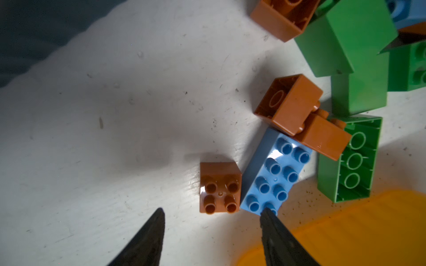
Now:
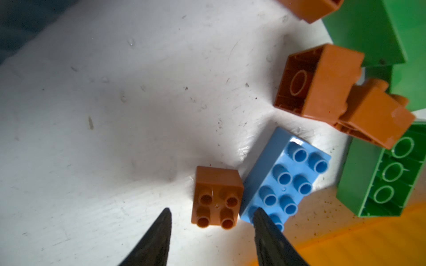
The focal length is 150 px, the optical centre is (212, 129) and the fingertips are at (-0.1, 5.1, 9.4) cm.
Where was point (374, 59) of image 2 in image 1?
[333, 70]
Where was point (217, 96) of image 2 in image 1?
[212, 99]
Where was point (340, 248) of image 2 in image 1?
[323, 234]
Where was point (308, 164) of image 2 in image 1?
[293, 156]
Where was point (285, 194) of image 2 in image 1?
[277, 184]
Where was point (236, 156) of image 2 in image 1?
[229, 151]
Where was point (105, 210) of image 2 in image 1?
[109, 205]
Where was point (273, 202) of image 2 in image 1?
[267, 190]
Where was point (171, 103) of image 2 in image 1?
[173, 105]
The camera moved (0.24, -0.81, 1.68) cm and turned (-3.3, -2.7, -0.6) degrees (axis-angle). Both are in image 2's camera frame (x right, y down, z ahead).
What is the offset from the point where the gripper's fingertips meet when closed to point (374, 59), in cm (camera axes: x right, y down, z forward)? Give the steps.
Same point in image 1: (333, 70)
Lens distortion: small
Without the rotation = (333, 70) rotated by (3.3, 2.7, 0.6) degrees = (349, 58)
Disparity in x = 349 - 374 = -25 px
Pixels from centre = 349 - 212 = 137 px
Depth = (focal length * move right - pixels from centre * move ahead) / disparity = (150 * 0.24 - 137 * 1.68) / (-25) = (36 - 230.16) / (-25) = -194.16 / (-25) = 7.8 cm
Right of the camera: about 8.4 cm
Down from the camera: about -3.4 cm
From the fingertips = (right, down, depth) - fingertips = (8.4, -3.4, 7.8) - (-0.1, 5.1, 9.4) = (8.5, -8.5, -1.6) cm
Is that point where the fingertips would close? no
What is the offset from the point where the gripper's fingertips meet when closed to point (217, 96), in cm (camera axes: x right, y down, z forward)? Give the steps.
Same point in image 1: (212, 99)
Lens distortion: small
Without the rotation = (212, 99) rotated by (3.3, 2.7, 0.6) degrees = (219, 90)
Disparity in y = 90 - 96 = -6 px, too small to triangulate
Estimated depth: about 9.9 cm
Right of the camera: about 0.4 cm
Down from the camera: about -2.0 cm
From the fingertips = (right, down, depth) - fingertips = (0.4, -2.0, 9.9) - (-0.1, 5.1, 9.4) = (0.5, -7.1, 0.5) cm
Is that point where the fingertips would close? no
